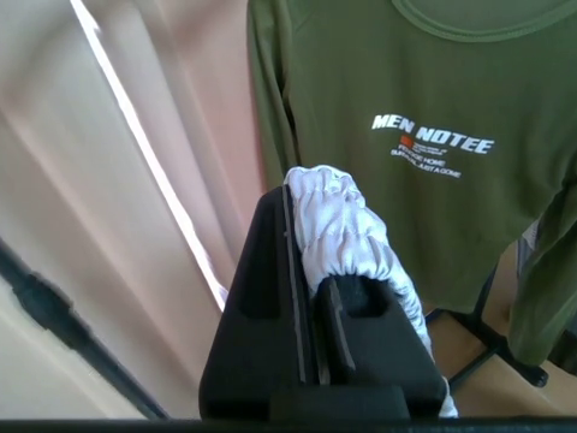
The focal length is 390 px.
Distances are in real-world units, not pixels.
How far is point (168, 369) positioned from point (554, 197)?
73.3 centimetres

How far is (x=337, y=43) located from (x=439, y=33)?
0.099m

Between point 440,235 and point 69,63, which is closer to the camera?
point 69,63

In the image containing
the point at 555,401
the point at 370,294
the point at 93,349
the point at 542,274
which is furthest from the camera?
the point at 555,401

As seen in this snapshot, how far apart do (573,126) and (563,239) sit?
17.1 cm

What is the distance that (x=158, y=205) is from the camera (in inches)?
20.77

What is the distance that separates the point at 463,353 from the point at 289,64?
33.68 inches

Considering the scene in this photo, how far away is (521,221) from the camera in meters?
0.496

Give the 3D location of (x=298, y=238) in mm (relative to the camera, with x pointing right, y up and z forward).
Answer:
(2, -6, 100)

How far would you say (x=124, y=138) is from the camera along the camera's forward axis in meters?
0.449

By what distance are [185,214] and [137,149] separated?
0.123 metres

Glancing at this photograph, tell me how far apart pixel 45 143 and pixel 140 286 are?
0.949ft

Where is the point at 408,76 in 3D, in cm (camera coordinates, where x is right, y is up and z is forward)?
(12.4, 14.6, 41.6)

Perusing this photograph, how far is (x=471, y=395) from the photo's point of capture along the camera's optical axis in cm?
92.6

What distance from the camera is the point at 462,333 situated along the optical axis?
3.325ft

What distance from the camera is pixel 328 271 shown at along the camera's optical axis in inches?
3.45

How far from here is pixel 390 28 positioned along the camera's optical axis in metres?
0.388

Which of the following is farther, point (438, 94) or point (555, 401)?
point (555, 401)

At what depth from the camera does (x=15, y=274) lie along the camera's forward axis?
0.964 feet

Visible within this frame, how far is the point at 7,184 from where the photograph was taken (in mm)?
435

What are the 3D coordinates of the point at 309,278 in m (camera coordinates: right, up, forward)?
(0.005, -0.014, 0.091)

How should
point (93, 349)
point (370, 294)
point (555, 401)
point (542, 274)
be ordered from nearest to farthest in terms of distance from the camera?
1. point (370, 294)
2. point (93, 349)
3. point (542, 274)
4. point (555, 401)
